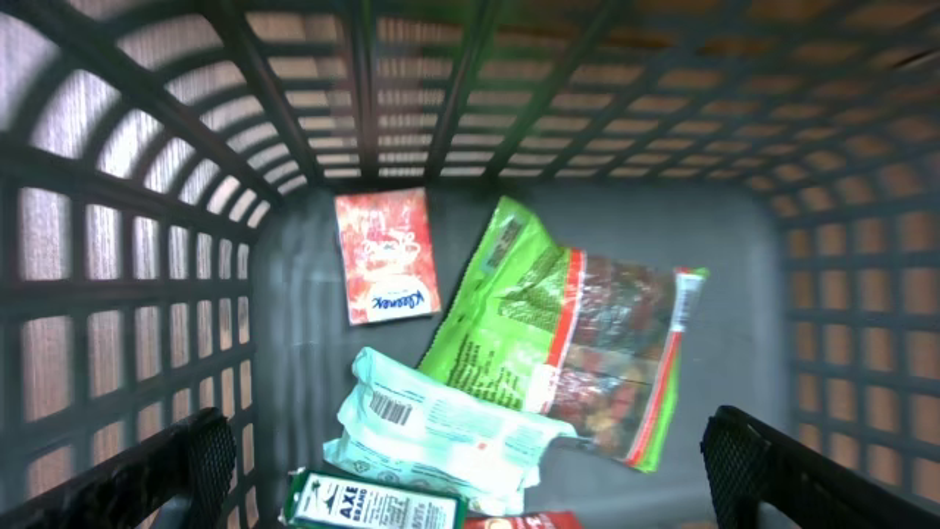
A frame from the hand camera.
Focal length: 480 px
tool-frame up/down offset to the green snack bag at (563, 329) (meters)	down: 0.093
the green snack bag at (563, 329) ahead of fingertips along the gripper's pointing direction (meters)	0.177
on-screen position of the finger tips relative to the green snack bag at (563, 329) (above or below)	below
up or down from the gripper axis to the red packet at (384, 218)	down
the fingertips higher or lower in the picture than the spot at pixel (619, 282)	lower
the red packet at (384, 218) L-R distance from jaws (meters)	left: 0.048
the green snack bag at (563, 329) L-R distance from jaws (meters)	right: 0.057
